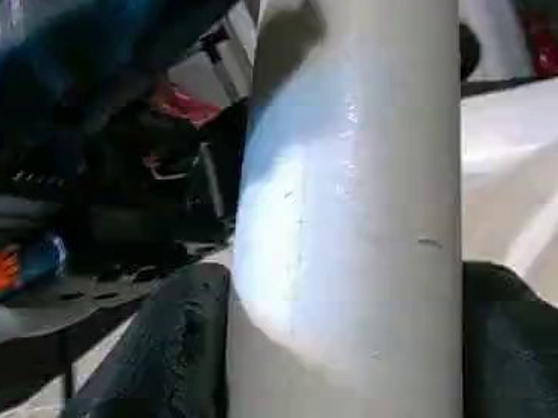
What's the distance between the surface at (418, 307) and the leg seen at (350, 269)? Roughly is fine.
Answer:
I get 1 cm.
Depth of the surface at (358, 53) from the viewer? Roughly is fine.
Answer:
10 cm or so.
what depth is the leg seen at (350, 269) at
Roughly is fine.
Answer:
It's roughly 9 cm from the lens.
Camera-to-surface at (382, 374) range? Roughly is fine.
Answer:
It's roughly 8 cm from the lens.
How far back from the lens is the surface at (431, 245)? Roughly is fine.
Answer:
9 cm from the camera.
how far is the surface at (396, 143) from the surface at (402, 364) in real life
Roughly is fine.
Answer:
About 3 cm, straight-line.
